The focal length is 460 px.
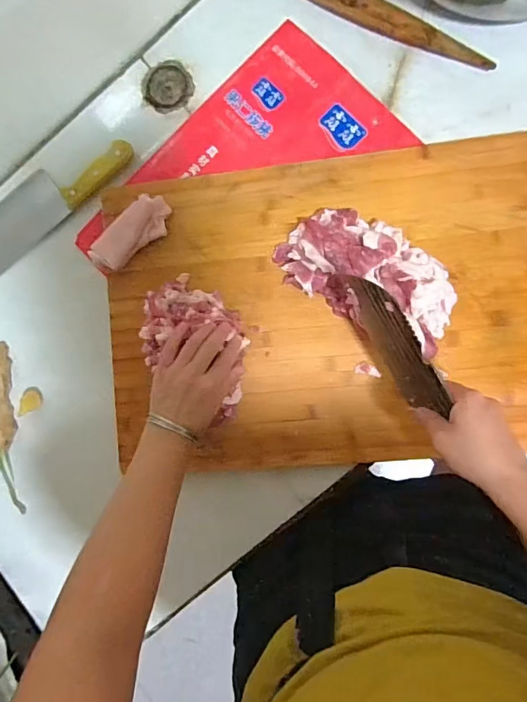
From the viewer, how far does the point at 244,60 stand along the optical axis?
60.4 centimetres

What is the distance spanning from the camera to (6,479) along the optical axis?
62.6 centimetres

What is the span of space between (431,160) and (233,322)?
30.4cm

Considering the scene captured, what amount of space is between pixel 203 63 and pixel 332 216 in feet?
0.93

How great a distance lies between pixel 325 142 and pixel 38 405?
1.686 ft

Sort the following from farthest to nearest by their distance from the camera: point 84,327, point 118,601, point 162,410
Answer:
point 84,327 → point 162,410 → point 118,601

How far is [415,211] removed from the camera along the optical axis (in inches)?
21.62

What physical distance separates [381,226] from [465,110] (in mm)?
201

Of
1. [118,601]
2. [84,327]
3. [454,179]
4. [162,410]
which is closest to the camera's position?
[118,601]

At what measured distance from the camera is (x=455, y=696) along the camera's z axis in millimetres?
294

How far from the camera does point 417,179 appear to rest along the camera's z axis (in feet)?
1.79

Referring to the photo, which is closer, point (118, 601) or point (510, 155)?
point (118, 601)

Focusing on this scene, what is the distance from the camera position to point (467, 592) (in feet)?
1.27

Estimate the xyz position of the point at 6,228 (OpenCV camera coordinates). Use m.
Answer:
(-0.362, -0.173, 0.649)

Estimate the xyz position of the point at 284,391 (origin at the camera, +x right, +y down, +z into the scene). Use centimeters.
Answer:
(2.6, 4.9, 56.2)

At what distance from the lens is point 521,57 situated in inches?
22.90

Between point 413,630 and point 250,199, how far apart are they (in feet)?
1.56

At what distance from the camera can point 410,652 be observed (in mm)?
335

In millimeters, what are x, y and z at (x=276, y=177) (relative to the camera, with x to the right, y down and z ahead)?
(16, -213, 564)

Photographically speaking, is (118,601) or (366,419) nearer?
(118,601)

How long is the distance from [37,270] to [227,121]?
0.33 metres

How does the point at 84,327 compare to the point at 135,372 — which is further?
the point at 84,327

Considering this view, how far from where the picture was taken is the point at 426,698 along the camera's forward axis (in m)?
0.30
